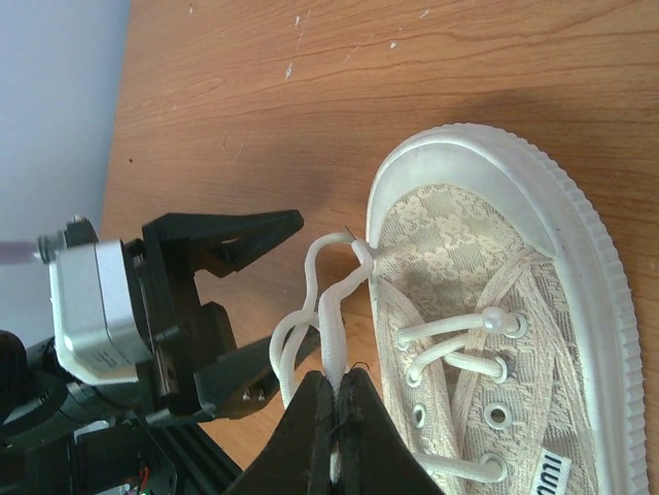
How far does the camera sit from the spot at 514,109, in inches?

7.5 inches

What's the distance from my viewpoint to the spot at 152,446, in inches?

16.6 inches

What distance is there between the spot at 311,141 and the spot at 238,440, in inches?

9.8 inches

